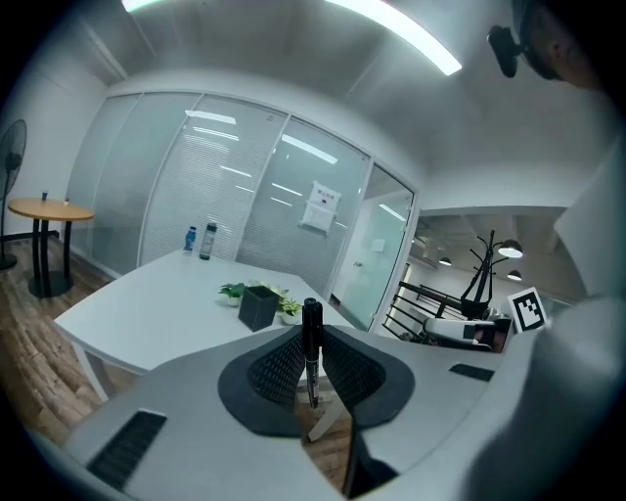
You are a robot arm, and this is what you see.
How much further from the lens than the black marker near (311, 351) is the pen holder near (257, 305)? Use m. Roughly is fine.
About 0.3 m
Which is the more distant of the point at (371, 290) and the point at (313, 212)?
The point at (371, 290)
What is the distance between the camera and the point at (432, 148)? Use m. Roughly is fine.
About 1.9 m
Where along the depth axis is the point at (442, 183), counting from the camera? Use m. Roughly is fine.
About 1.8 m
Which is nearer in depth, the point at (418, 204) or the point at (308, 245)?
The point at (308, 245)
Measure how far the pen holder near (257, 305) and the black marker near (311, 351) are from each other. Use m. Roughly is fine.
About 0.4 m
